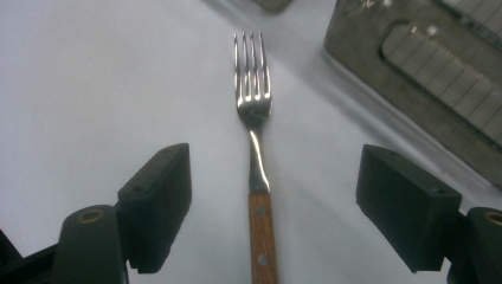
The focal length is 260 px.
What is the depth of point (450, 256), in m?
0.065
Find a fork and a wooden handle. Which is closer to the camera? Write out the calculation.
Fork: pixel (253, 95), depth: about 17.8 cm
Wooden handle: pixel (264, 263), depth: about 14.7 cm
Depths: 14.7 < 17.8
Closer: wooden handle
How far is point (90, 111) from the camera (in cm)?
18.7
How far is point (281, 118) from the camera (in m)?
0.173
